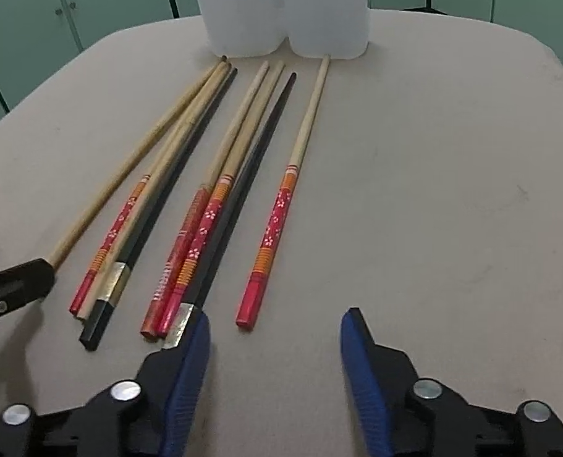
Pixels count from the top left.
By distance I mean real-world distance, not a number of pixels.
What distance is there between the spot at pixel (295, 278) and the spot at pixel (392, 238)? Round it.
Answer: Approximately 4cm.
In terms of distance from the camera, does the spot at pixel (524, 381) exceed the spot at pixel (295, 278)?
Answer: No
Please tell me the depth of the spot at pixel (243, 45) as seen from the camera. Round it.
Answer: That's 30cm.
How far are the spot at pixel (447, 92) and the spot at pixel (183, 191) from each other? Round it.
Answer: Roughly 19cm in a straight line.
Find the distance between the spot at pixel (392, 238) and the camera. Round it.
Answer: Roughly 15cm.
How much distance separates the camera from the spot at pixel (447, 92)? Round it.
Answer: Looks like 23cm.
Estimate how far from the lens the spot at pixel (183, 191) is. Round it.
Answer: Around 19cm.
